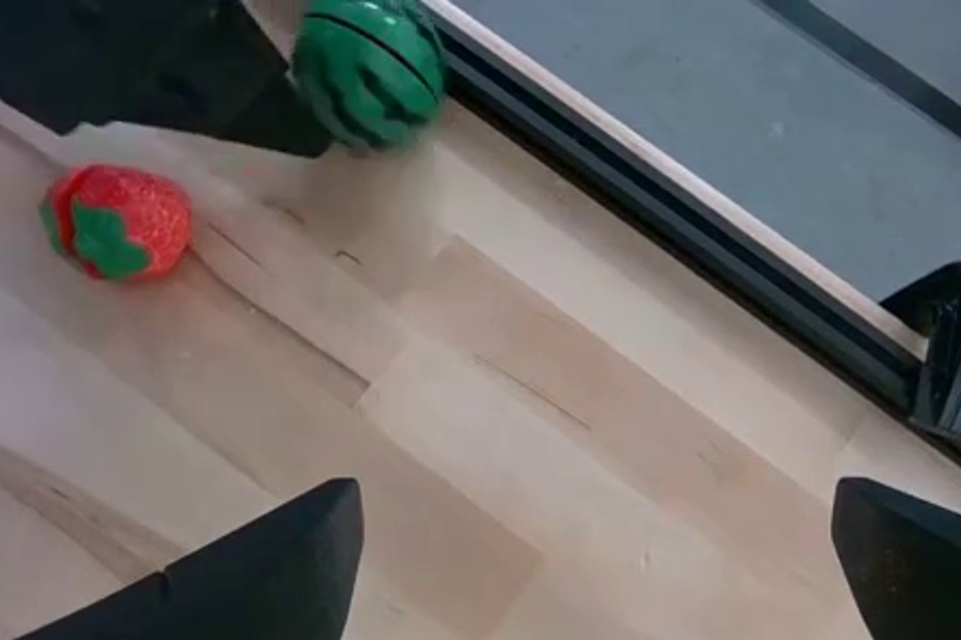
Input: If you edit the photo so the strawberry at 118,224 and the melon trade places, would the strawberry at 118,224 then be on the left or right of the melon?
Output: right
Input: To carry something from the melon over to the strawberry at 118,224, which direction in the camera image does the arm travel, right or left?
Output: left
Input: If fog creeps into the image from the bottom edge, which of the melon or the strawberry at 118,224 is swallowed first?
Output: the strawberry
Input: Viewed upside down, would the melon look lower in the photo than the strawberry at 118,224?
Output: yes
